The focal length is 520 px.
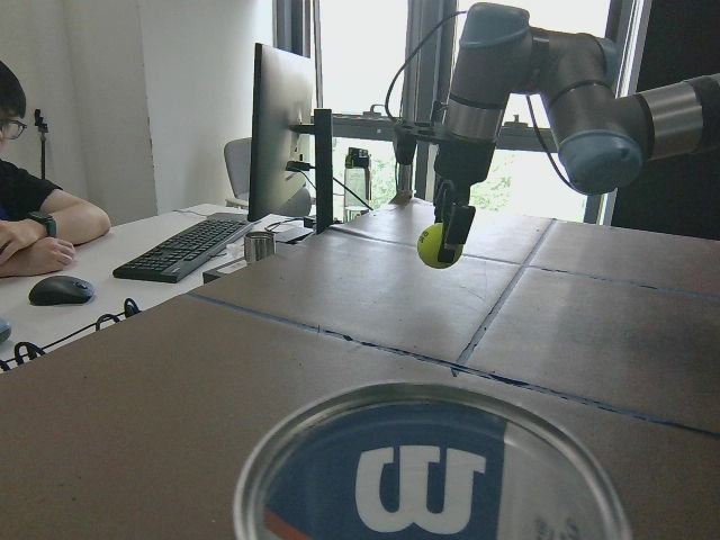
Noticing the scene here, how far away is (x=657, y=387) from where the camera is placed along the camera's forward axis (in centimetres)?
54.6

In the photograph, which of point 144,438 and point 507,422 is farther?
point 507,422

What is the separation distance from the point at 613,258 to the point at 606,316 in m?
0.299

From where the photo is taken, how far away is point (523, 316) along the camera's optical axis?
0.705m

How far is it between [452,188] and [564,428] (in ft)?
1.056

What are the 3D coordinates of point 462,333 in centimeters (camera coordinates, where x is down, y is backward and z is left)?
(7.5, -65.1, -12.7)

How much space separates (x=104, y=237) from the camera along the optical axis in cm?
130.9

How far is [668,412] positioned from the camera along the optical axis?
1.647 ft

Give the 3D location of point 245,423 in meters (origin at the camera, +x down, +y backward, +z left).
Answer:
(0.134, -0.467, 0.102)

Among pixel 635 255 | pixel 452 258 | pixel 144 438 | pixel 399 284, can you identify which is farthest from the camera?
pixel 635 255

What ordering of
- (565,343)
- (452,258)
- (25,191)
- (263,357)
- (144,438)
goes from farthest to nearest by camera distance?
1. (25,191)
2. (452,258)
3. (565,343)
4. (263,357)
5. (144,438)

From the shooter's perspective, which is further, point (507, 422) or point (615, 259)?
point (615, 259)

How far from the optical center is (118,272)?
1.057 m

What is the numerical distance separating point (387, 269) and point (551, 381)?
0.375 metres

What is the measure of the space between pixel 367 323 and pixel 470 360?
0.146 m

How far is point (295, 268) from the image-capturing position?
0.860 m

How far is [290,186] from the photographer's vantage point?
48.16 inches

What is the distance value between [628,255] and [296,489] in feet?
2.737

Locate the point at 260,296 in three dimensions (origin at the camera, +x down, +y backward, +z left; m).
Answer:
(0.033, -0.742, 0.142)

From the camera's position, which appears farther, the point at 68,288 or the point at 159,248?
the point at 159,248

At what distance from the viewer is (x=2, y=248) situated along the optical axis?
100.5 centimetres

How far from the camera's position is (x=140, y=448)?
43.1cm

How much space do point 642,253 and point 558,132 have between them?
517 millimetres
